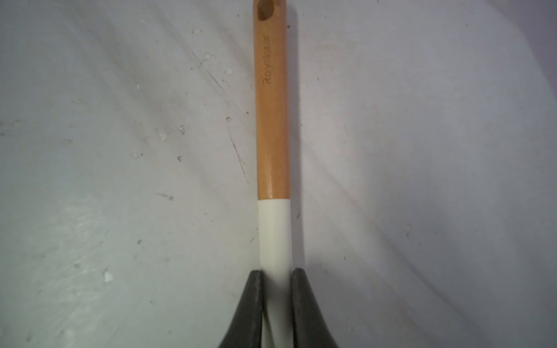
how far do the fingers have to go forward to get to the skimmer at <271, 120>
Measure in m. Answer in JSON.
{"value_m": 0.039}
